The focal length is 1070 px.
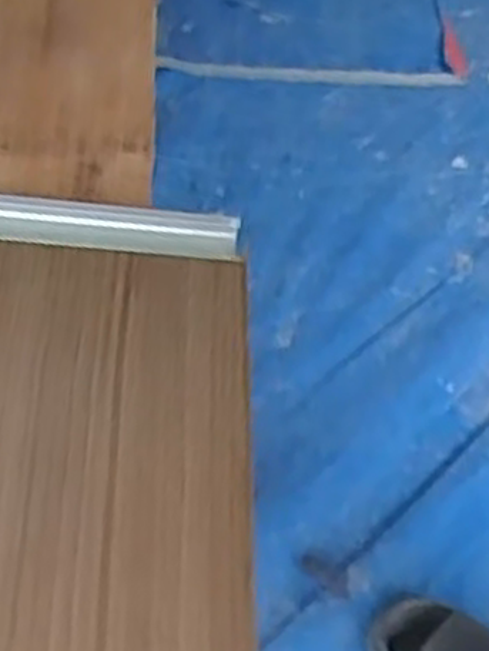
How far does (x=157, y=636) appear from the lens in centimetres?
56.8

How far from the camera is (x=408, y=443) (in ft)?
4.559

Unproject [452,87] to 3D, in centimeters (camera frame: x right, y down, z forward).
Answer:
(33.2, -38.0, 171.2)

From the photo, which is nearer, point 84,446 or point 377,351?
point 84,446

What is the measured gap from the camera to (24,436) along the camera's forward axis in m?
0.605

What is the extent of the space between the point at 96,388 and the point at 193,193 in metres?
0.978

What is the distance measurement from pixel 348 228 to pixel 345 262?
59mm

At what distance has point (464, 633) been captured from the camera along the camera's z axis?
3.879 feet

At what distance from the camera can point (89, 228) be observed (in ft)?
2.295

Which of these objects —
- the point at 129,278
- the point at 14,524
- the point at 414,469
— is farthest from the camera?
the point at 414,469

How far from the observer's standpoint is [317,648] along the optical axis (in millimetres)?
1231

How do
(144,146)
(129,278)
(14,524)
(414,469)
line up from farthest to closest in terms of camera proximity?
(414,469), (144,146), (129,278), (14,524)

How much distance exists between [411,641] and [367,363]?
0.351 metres

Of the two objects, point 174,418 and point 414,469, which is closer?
point 174,418

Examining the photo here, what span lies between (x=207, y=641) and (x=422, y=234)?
1.056m

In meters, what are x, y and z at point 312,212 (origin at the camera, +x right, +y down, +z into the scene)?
(0.096, -0.160, 1.524)

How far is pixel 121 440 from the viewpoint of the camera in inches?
24.31

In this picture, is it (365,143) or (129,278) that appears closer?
(129,278)

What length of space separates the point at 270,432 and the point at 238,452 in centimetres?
74.1

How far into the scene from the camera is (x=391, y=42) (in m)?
1.741

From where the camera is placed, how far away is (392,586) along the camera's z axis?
4.158 feet

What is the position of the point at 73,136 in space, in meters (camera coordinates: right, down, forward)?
(-0.123, -0.136, 0.759)

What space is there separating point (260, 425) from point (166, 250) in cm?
66.7
